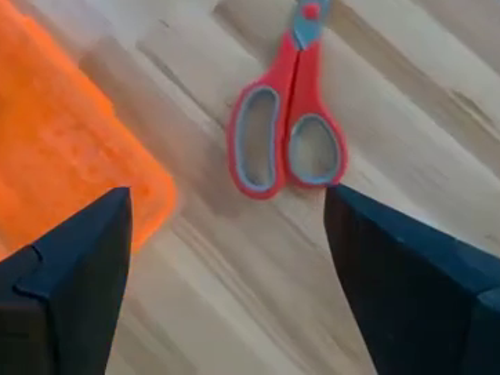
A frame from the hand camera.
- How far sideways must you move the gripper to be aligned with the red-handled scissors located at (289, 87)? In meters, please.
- Right by 0.048 meters.
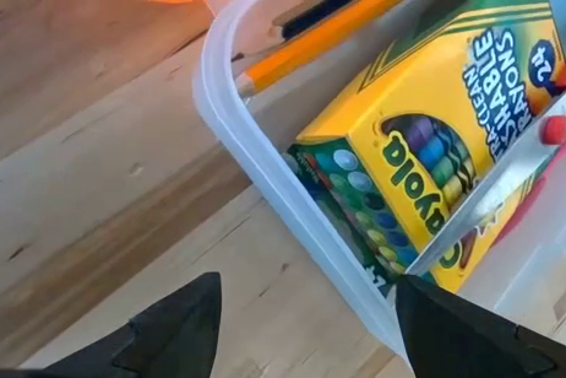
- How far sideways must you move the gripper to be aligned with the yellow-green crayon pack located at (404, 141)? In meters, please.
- Right by 0.027 meters.
